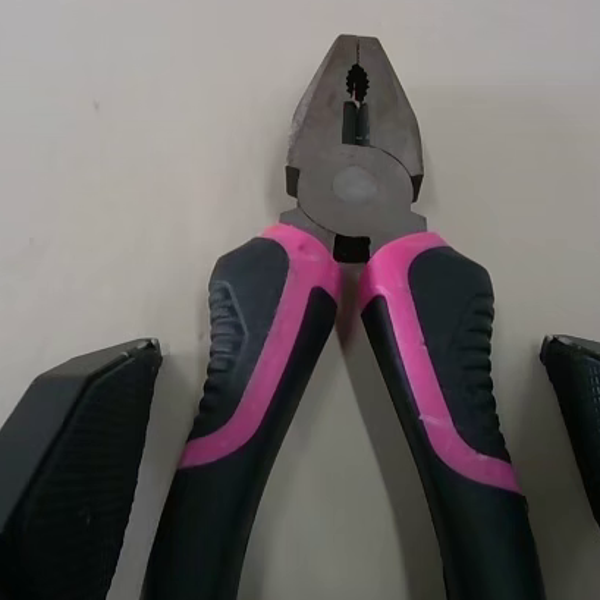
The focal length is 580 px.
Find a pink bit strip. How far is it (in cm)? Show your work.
Location: (385, 277)
Opposite edges: (393, 241), (463, 474)
Apparent size = √((463 - 393)² + (474 - 241)²) = 243 px
Physical size ≈ 3.8 cm
Depth = focal length · physical size / apparent size = 580 · 3.8 / 243 = 9.1 cm
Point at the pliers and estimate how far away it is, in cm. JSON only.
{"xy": [355, 167], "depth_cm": 10.8}
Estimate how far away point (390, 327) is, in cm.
8.8
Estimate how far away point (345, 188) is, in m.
0.107
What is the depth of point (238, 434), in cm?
7.8
